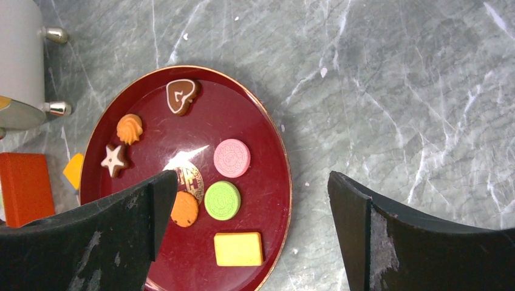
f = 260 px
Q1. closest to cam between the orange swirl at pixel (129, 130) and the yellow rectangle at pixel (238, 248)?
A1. The yellow rectangle

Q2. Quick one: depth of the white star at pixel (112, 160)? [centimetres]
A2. 36 centimetres

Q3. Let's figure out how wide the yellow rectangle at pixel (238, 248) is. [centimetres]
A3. 4 centimetres

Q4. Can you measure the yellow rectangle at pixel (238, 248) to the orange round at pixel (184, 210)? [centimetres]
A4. 8 centimetres

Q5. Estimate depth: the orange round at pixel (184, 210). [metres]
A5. 0.32 metres

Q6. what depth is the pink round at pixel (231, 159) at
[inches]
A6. 12 inches

